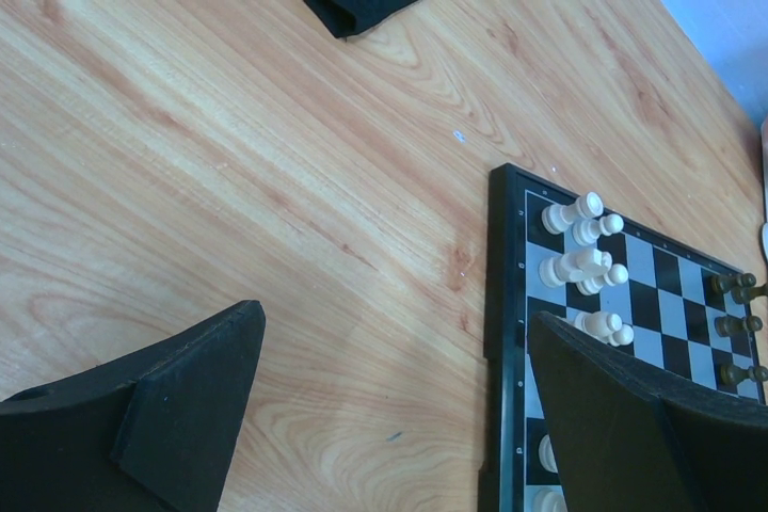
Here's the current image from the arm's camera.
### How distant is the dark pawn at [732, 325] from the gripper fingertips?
33.3 centimetres

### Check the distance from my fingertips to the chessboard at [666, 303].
25.5 centimetres

